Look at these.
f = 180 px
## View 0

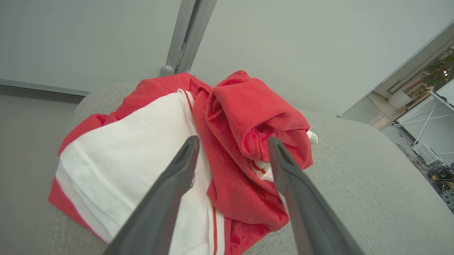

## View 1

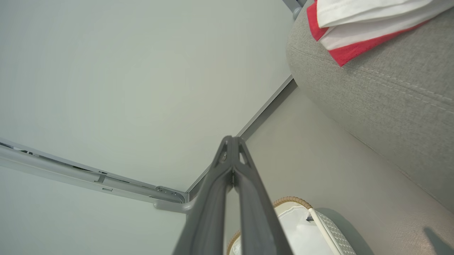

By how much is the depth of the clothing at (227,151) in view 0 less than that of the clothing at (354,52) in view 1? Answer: 4.1 cm.
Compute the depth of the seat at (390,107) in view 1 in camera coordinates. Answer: 17.0 cm.
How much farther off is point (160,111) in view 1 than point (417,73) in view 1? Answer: 51.7 cm.
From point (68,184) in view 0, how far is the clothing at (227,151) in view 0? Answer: 12.8 cm.
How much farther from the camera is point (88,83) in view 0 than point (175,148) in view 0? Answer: 36.3 cm.
